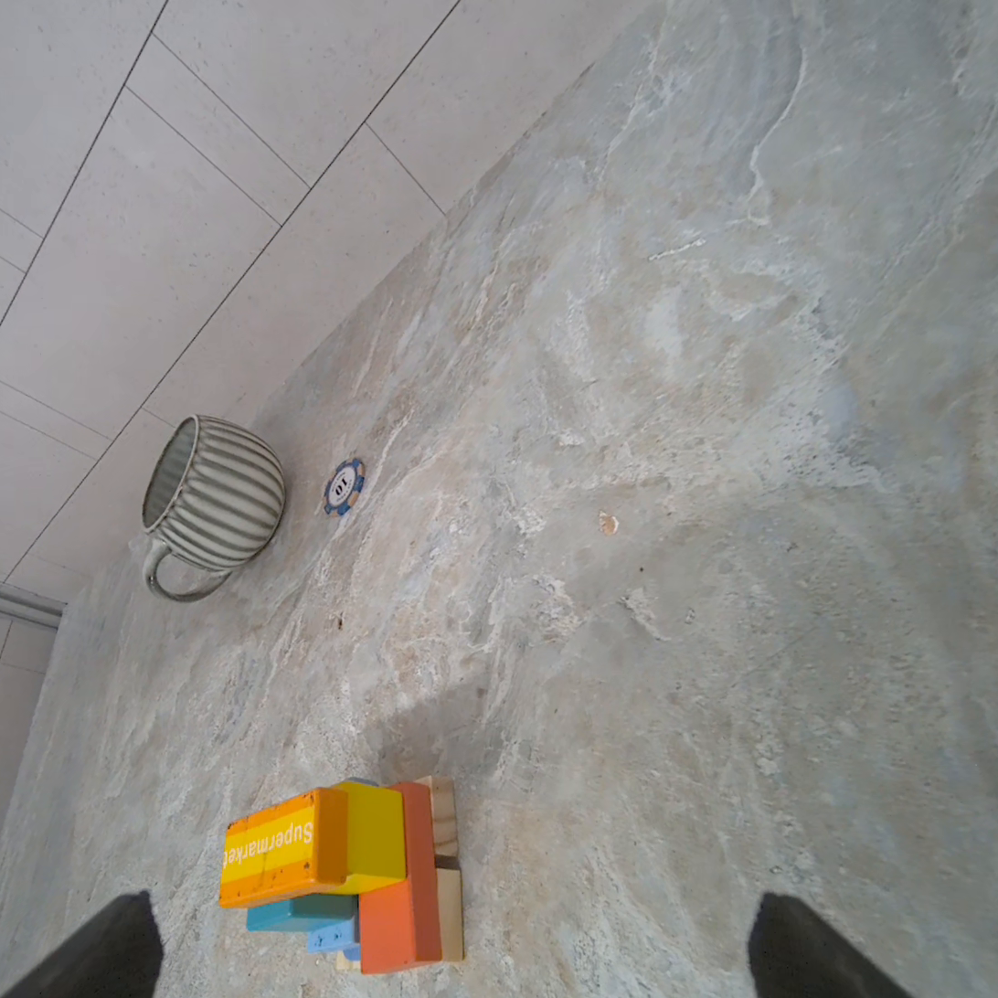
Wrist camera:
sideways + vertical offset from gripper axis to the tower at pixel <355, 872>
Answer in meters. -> Left 0.031 meters / down 0.091 meters
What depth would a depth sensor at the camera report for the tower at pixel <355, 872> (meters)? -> 0.211 meters
